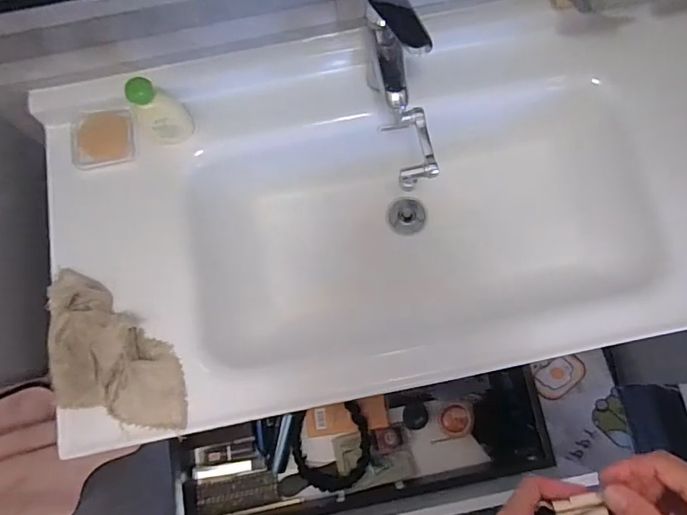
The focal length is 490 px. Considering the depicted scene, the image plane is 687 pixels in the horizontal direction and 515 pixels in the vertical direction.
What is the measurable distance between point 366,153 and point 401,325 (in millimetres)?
296

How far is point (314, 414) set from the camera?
83.3 centimetres

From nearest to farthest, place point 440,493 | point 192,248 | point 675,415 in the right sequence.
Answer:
point 192,248, point 440,493, point 675,415

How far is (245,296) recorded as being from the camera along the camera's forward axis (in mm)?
757

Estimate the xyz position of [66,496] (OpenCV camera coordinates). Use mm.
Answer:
(-373, 326, 693)

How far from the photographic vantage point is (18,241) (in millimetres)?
731

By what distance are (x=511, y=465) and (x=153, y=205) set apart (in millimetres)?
700

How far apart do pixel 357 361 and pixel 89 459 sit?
41.2cm

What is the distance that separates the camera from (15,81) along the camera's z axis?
0.725 metres

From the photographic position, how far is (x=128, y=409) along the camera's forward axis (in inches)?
25.34

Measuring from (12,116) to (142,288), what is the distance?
324 millimetres

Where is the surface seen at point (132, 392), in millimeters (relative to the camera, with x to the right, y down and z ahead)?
(-267, 172, 645)

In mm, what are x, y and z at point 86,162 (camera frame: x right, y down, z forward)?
(-366, -136, 732)

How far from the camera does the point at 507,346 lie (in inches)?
30.76

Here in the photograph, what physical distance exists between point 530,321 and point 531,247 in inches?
4.74

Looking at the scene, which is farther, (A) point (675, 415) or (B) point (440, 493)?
(A) point (675, 415)

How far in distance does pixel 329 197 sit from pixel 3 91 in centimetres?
48.0

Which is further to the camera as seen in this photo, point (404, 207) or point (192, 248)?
point (404, 207)

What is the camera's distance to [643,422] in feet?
4.432

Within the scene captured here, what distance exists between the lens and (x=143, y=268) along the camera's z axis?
70.8 centimetres

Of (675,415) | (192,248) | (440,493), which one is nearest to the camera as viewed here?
(192,248)

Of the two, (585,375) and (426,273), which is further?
(585,375)

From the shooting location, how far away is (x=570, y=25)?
2.183ft
